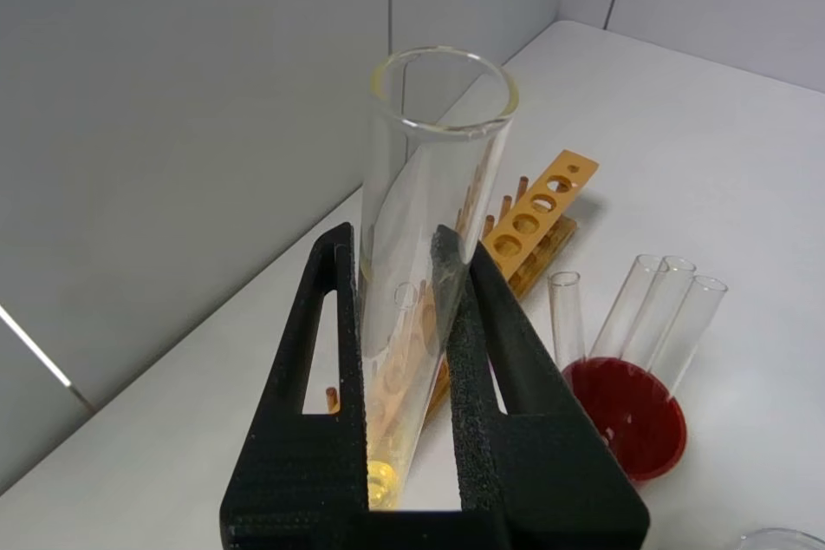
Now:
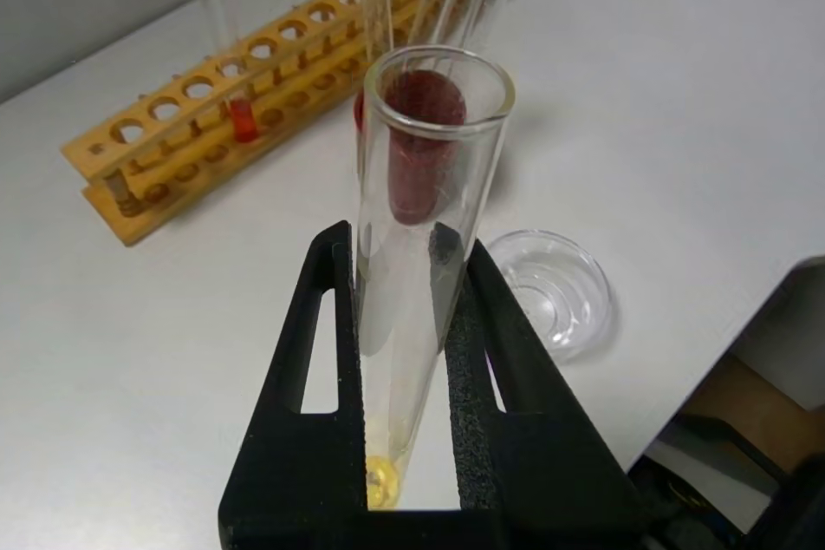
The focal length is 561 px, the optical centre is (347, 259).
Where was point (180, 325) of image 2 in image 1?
out of view
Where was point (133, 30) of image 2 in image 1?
[227, 300]
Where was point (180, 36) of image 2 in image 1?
[279, 301]
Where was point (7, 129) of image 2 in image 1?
[116, 445]
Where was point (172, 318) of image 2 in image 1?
out of view
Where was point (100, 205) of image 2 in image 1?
hidden
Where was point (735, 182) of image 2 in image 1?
out of view
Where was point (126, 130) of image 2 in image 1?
hidden
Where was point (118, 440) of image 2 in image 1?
out of view
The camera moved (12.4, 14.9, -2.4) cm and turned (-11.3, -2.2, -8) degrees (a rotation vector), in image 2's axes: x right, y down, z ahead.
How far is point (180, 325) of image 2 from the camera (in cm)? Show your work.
In image 1: out of view, so can't triangulate
Depth ≈ 40.1 cm
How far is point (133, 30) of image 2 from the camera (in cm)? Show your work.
In image 1: (227, 300)
Lens distortion: small
Without the rotation = (227, 300) rotated by (11.3, 2.2, 8) degrees = (252, 174)
Shift in y = 174 - 30 = 144 px
Pixels from centre = 174 - 259 = -85 px
Depth = (focal length * move down - pixels from centre * move ahead) / shift = (561 * 14.9 - (-85) * (-2.4)) / 144 = (8358.9 - 204) / 144 = 8154.9 / 144 = 56.6 cm
